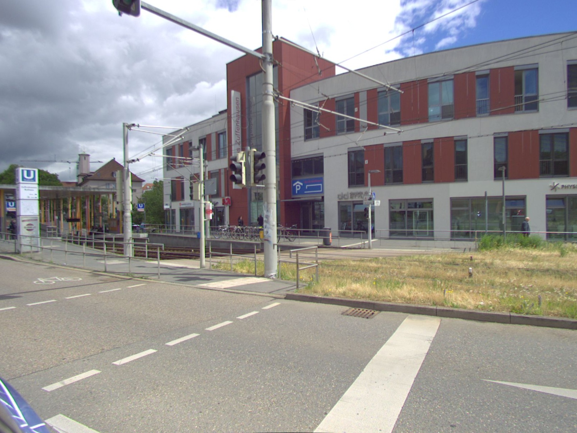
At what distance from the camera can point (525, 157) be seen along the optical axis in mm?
21965

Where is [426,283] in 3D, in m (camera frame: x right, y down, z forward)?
(3.39, 1.59, 8.78)

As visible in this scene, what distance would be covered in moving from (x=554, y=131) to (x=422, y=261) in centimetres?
1519

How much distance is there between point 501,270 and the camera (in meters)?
10.6

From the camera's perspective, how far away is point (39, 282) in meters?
10.4

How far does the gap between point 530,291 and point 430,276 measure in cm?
247

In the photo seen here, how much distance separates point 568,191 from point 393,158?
10.5 m

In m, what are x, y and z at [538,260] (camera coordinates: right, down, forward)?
(8.71, 1.49, 12.40)

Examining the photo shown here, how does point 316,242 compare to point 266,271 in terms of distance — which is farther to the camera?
point 316,242

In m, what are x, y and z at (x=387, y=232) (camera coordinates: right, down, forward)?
(7.04, 1.09, 25.51)

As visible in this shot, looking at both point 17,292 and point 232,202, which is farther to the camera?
point 232,202

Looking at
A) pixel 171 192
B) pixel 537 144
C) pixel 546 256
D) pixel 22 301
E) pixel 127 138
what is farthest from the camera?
pixel 171 192

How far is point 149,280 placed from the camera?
1035cm

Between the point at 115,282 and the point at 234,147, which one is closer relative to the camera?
the point at 115,282

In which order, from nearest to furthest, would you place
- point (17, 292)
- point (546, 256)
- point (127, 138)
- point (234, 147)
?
point (17, 292) < point (546, 256) < point (127, 138) < point (234, 147)

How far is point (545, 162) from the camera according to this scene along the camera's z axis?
21.8 metres

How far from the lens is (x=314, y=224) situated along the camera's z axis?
100.0 ft

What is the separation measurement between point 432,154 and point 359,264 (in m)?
14.5

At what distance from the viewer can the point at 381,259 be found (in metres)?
13.7

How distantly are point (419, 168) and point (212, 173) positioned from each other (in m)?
22.8

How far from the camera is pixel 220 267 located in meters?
13.4

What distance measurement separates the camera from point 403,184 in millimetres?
24885

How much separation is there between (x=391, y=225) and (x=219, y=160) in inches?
808
